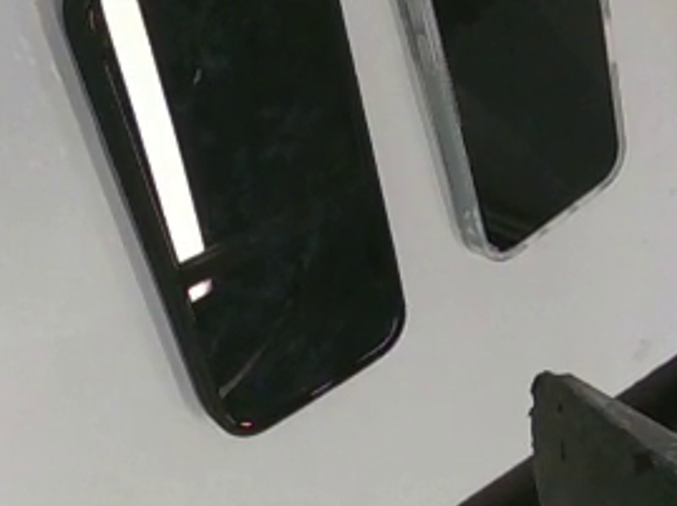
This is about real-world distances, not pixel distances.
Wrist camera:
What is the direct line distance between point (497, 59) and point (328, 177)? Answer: 72 mm
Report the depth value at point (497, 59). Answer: 324 mm
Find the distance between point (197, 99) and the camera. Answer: 262 mm
